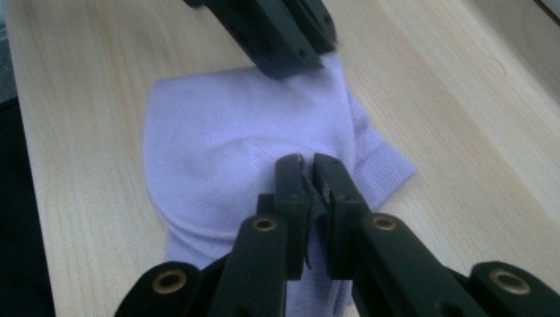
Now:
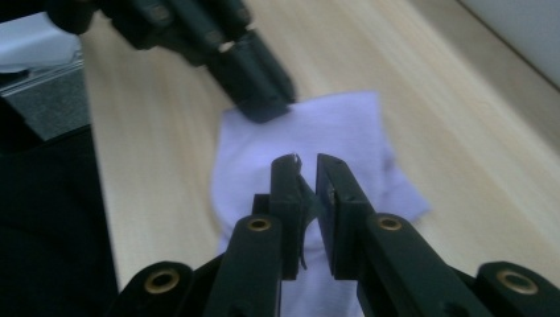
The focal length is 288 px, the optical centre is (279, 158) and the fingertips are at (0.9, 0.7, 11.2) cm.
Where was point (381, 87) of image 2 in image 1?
[371, 40]
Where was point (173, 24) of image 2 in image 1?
out of view
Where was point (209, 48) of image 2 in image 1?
out of view
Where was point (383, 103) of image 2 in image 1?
[374, 59]
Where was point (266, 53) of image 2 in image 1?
out of view
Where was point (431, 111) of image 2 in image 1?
[429, 69]
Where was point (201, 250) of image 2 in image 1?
[149, 239]
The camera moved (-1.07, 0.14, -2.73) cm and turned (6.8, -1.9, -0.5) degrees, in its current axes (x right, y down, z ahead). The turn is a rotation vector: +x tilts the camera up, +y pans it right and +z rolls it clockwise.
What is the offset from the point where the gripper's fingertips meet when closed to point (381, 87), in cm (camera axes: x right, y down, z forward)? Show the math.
Match in image 1: (371, 40)
Lens distortion: small
Without the rotation = (371, 40) rotated by (-6.8, 1.9, 0.5) degrees = (379, 78)
Parallax in y = 78 - 87 = -9 px, too small to triangulate
Depth by eye ≈ 17.9 cm
Right of the camera = (x - centre x) * depth / focal length = (381 - 279) * 17.9 / 288 = 6.3 cm
Down from the camera = (y - centre y) * depth / focal length = (87 - 158) * 17.9 / 288 = -4.4 cm
Offset = (right, down, depth) - fingertips = (6.3, -4.4, 17.9) - (0.9, 0.7, 11.2) = (5.4, -5.1, 6.7) cm
Would closing now pinch that exact spot? no
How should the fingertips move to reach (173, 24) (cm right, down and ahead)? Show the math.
Match in image 1: out of view, so can't triangulate
Depth by eye ≈ 11.8 cm
Right of the camera = (x - centre x) * depth / focal length = (173 - 279) * 11.8 / 288 = -4.3 cm
Down from the camera = (y - centre y) * depth / focal length = (24 - 158) * 11.8 / 288 = -5.5 cm
Offset = (right, down, depth) - fingertips = (-4.3, -5.5, 11.8) - (0.9, 0.7, 11.2) = (-5.2, -6.2, 0.6) cm
Would closing now pinch that exact spot? no
